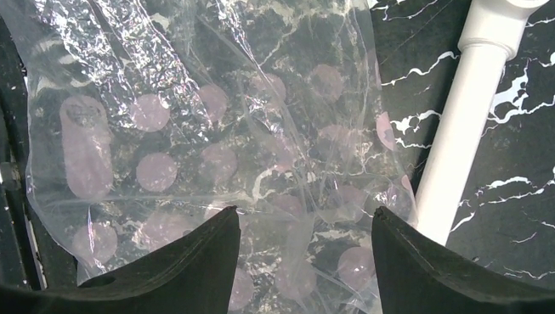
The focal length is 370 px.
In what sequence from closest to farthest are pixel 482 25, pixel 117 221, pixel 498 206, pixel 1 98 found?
pixel 482 25 → pixel 498 206 → pixel 117 221 → pixel 1 98

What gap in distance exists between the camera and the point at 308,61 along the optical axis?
0.247m

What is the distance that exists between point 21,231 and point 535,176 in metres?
0.358

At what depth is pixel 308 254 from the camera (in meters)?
0.241

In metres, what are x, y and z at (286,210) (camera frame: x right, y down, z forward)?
(0.007, 0.036, 0.245)

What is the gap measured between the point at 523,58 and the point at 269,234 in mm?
203

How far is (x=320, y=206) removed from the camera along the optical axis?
0.242 m

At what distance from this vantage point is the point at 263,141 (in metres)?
0.249

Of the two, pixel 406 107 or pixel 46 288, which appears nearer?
pixel 406 107

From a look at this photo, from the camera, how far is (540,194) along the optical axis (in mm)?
222

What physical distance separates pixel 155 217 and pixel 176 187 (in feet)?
0.082

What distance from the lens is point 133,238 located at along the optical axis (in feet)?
0.850

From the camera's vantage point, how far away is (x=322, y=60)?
24.6 cm

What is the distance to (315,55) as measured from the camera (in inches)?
9.71

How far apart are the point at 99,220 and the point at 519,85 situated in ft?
0.972

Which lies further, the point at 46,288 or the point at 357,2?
the point at 46,288

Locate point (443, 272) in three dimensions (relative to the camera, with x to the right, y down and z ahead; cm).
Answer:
(3.7, 2.6, 7.9)

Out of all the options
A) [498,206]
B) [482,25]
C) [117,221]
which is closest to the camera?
[482,25]

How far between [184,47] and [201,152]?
0.239 feet

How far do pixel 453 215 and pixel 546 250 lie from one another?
7.6cm

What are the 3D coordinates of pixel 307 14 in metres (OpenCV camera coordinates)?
(0.020, -0.095, 0.248)

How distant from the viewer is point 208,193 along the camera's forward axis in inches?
9.96

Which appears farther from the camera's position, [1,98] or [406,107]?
[1,98]
